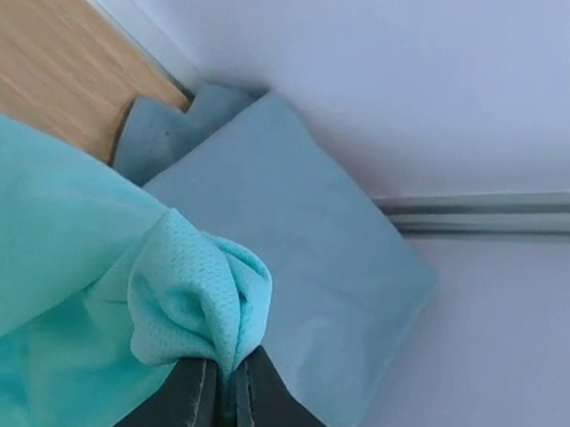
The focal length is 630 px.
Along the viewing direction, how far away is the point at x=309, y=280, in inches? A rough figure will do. It's about 18 inches away.
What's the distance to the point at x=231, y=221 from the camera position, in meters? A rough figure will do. The point at x=231, y=221 sits about 0.43 meters away.
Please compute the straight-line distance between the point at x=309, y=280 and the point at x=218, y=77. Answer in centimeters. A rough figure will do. Approximately 20 centimeters.
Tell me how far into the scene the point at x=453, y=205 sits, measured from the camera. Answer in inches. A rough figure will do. About 23 inches.
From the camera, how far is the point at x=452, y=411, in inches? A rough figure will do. 19 inches.
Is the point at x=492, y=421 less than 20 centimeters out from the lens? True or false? false
